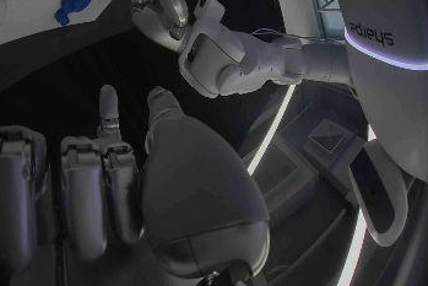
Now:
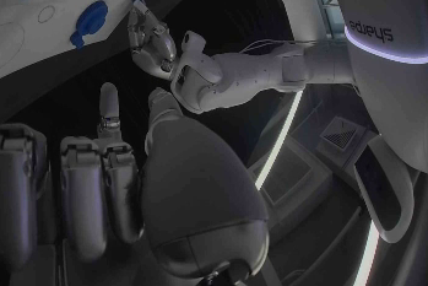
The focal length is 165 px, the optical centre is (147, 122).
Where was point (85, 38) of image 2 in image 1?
[71, 16]
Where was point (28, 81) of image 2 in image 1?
[11, 58]
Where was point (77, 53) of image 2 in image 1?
[63, 32]
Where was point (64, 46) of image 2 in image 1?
[49, 23]
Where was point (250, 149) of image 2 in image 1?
[238, 145]
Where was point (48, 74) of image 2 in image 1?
[32, 52]
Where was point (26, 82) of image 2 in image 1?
[9, 59]
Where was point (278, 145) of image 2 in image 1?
[266, 142]
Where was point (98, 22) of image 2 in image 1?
[85, 0]
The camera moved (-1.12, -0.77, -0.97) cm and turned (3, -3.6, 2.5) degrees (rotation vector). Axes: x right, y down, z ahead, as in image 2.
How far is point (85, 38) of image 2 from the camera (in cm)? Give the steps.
Match in image 1: (71, 16)
Lens distortion: too large to triangulate
Depth ≈ 30.7 cm
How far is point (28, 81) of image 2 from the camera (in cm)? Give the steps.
Match in image 1: (11, 58)
Lens distortion: too large to triangulate
Depth ≈ 25.4 cm
